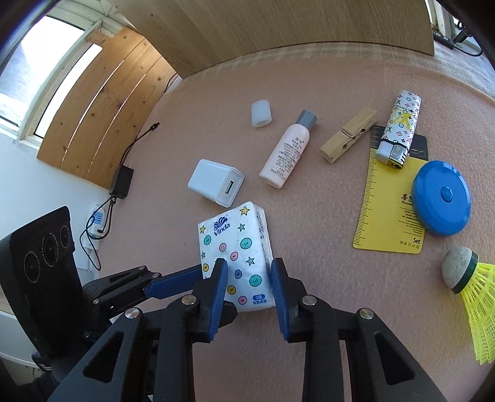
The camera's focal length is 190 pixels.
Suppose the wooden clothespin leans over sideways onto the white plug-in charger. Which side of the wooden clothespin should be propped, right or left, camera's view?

left

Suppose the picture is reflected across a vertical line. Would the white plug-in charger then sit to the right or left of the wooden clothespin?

right

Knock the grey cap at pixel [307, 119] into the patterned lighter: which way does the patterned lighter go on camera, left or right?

right

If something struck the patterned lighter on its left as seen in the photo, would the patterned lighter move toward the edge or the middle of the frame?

the edge

